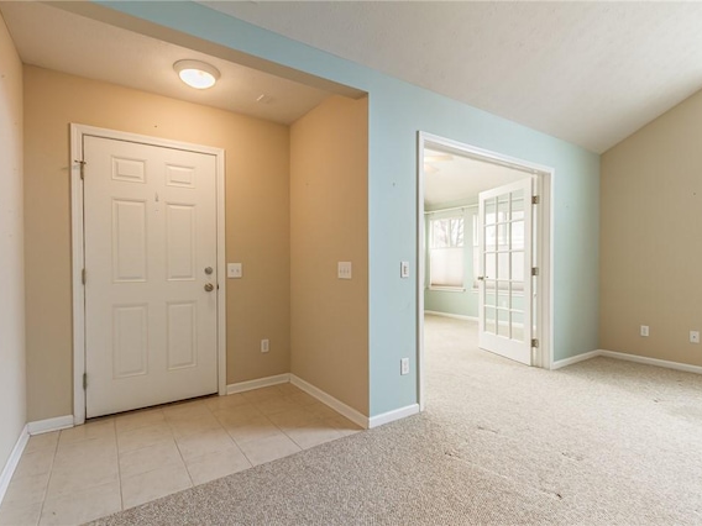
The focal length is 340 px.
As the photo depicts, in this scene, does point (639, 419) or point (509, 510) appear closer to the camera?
point (509, 510)

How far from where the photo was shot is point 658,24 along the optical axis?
261cm

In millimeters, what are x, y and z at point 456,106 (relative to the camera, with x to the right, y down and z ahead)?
(853, -1271, 2826)

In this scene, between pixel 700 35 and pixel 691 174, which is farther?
pixel 691 174

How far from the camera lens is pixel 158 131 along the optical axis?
266 cm

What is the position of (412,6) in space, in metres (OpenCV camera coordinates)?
(0.35, -1.49, 2.01)

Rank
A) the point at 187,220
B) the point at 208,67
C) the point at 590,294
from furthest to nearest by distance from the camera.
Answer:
the point at 590,294
the point at 187,220
the point at 208,67

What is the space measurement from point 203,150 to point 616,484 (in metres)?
3.46

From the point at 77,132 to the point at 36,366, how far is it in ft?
5.29

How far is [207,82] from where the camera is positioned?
2409 millimetres

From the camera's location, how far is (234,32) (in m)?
1.83

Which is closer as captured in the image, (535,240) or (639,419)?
(639,419)

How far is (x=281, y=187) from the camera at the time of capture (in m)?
3.25

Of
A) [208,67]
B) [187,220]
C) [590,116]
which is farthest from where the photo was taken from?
[590,116]

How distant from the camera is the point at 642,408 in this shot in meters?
2.73

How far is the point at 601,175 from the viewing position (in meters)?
4.26

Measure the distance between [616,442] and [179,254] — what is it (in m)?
3.32

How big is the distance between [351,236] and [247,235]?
111 cm

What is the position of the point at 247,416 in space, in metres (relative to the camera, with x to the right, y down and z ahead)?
(-0.77, 1.14, 2.51)

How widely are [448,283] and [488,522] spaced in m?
6.07

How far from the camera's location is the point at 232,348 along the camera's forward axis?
2993mm

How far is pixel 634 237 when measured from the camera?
4.00 m

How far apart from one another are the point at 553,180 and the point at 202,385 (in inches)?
155
